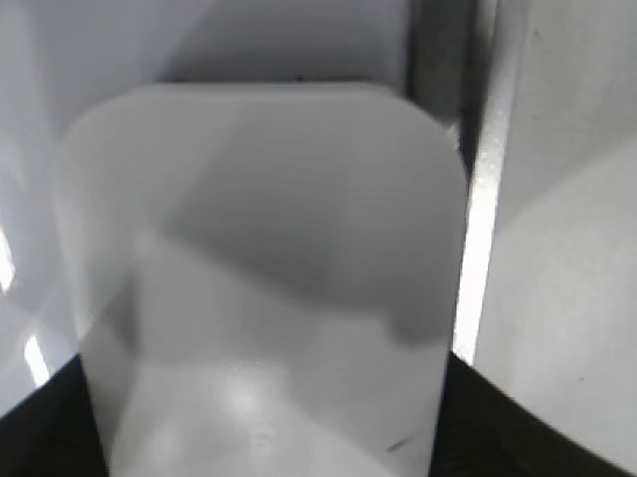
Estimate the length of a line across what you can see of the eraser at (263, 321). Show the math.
Physical span ~ 5.7 cm
Edges: (99, 321), (451, 321)
Span in pixels = 451 - 99 = 352 px
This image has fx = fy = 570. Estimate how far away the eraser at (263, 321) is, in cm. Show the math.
Distance = focal length * physical span / span in pixels = 570 * 5.7 / 352 = 9.2 cm
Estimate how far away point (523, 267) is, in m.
0.128
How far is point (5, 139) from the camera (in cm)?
11.3
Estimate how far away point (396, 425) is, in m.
0.099
